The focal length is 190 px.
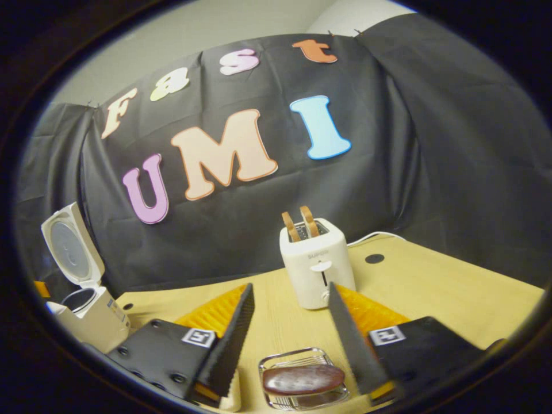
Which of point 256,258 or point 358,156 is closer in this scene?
point 358,156

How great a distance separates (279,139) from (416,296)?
681 mm

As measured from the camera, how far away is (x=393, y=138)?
0.593 meters

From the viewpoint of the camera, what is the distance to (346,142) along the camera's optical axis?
61.1 cm

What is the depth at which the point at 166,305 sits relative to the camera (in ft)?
1.501

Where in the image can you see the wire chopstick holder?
(303, 360)

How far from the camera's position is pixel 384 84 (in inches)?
22.74

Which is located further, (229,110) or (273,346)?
(229,110)

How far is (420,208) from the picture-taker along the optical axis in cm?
60.7

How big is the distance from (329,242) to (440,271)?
0.303 m

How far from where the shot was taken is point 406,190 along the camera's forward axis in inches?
23.72

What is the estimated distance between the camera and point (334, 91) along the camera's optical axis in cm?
61.7

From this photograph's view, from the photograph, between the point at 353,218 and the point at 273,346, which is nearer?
the point at 273,346

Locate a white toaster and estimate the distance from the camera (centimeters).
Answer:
(315, 264), 30.7 centimeters

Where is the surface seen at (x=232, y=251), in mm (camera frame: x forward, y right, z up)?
(667, -167, -190)

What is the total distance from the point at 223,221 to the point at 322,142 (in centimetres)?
48.9

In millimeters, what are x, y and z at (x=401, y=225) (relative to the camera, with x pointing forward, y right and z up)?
(619, 505, -83)

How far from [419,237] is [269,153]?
73.8 centimetres

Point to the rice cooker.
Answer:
(88,313)

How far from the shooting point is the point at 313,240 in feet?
1.108
